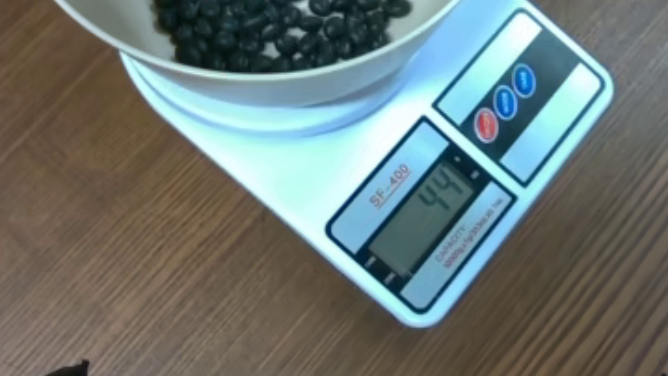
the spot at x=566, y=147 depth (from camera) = 26.6 cm.
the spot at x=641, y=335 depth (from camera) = 26.1 cm.
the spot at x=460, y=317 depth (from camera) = 26.4 cm.
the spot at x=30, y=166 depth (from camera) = 28.6 cm.
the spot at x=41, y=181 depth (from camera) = 28.4 cm.
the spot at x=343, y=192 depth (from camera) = 25.6 cm.
